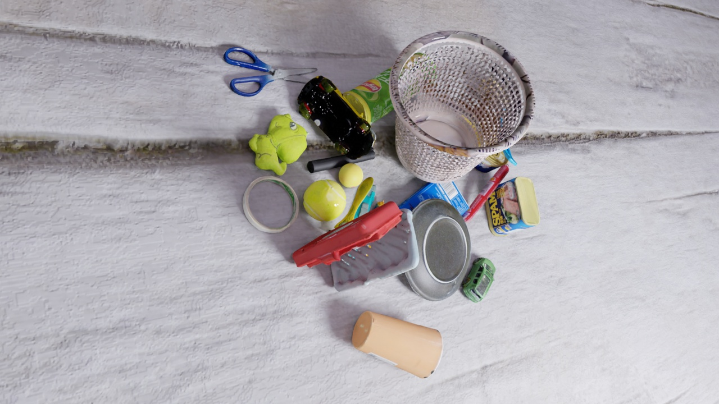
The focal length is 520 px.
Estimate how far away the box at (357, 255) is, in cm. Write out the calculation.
Edges: (295, 265), (408, 209)
Actual span parallel to the image plane ≈ 17.4 cm
Span in the image = √((408 - 295)² + (265 - 209)²) = 126 px
Depth = focal length × actual span / span in the image = 520 × 17.4 / 126 = 71.8 cm
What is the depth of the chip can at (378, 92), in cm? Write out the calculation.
Edges: (344, 98), (423, 54)
Actual span parallel to the image plane ≈ 16.3 cm
Span in the image = √((423 - 344)² + (98 - 54)²) = 90 px
Depth = focal length × actual span / span in the image = 520 × 16.3 / 90 = 94.2 cm
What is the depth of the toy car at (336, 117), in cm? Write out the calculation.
Edges: (305, 84), (366, 153)
Actual span parallel to the image plane ≈ 15.1 cm
Span in the image = √((366 - 305)² + (153 - 84)²) = 92 px
Depth = focal length × actual span / span in the image = 520 × 15.1 / 92 = 85.3 cm
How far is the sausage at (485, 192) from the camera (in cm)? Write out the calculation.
Edges: (507, 164), (464, 220)
Actual span parallel to the image plane ≈ 13.6 cm
Span in the image = √((507 - 464)² + (220 - 164)²) = 71 px
Depth = focal length × actual span / span in the image = 520 × 13.6 / 71 = 99.6 cm
